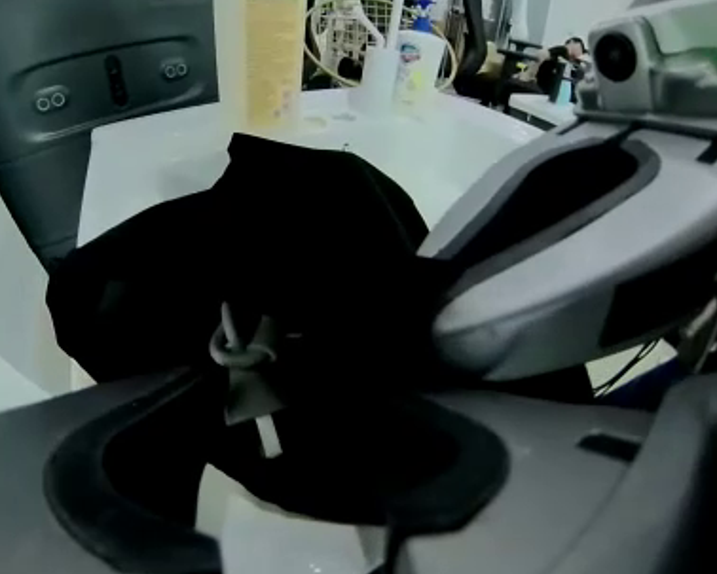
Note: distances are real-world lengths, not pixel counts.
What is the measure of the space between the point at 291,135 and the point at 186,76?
29.2cm

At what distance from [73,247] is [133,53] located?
0.39m

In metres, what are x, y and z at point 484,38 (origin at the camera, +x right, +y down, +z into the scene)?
(0.834, -1.365, 1.278)

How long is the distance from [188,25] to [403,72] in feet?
1.33

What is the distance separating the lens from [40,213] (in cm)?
29.1

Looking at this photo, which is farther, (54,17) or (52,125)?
(52,125)

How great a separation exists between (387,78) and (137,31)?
0.44 m

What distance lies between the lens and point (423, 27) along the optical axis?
0.36 m

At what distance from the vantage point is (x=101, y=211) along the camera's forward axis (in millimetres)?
163

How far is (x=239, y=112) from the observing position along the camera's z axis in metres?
0.27

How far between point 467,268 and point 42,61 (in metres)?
0.57

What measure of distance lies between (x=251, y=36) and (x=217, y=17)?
0.167ft

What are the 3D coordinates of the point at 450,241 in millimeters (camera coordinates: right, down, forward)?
(30, -14, 93)

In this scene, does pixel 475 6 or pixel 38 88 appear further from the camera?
pixel 475 6

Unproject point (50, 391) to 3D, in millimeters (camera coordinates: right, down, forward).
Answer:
(-421, 184, 265)

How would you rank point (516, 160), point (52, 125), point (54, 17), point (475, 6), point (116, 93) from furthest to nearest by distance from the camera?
point (475, 6) → point (116, 93) → point (52, 125) → point (54, 17) → point (516, 160)

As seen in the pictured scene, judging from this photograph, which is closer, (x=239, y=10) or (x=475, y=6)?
(x=239, y=10)

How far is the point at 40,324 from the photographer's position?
28.1 cm

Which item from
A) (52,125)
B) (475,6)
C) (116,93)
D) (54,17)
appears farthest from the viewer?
(475,6)

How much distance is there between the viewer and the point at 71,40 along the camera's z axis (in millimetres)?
178

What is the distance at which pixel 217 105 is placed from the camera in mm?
323

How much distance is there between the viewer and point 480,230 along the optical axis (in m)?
0.09

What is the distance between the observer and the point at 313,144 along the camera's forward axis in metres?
0.37
